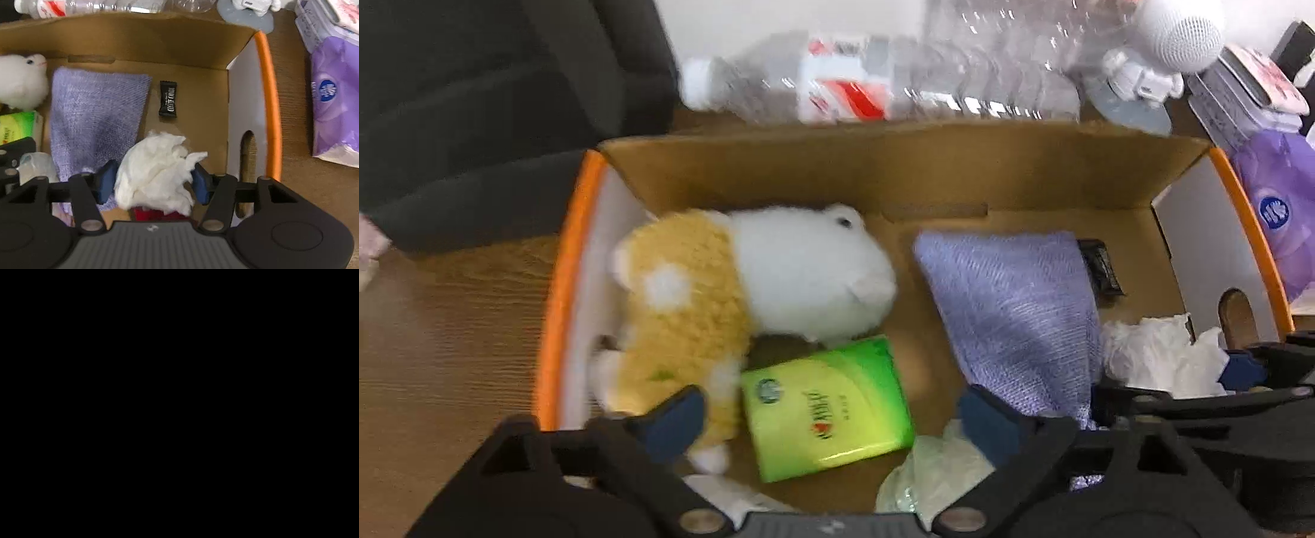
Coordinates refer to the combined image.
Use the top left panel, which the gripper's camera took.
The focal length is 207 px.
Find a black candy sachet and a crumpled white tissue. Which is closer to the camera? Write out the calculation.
Black candy sachet: at (168, 98), depth: about 19.5 cm
Crumpled white tissue: at (155, 172), depth: about 12.3 cm
Comparison: 12.3 < 19.5
Closer: crumpled white tissue
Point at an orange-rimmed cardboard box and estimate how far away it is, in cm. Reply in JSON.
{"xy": [125, 38], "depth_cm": 17.8}
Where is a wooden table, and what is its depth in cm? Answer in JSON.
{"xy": [291, 83], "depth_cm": 20.3}
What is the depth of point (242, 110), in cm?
16.1
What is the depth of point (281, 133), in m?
0.186
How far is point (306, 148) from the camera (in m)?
0.178
